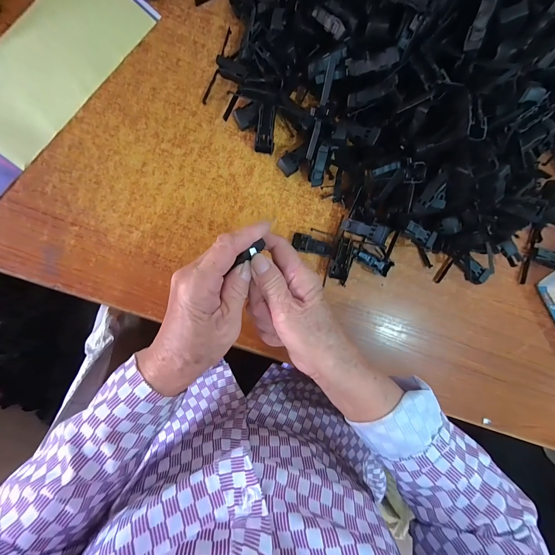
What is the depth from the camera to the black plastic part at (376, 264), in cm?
31.2
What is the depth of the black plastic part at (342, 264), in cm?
30.8
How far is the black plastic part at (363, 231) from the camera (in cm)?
28.6
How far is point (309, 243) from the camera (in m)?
0.297
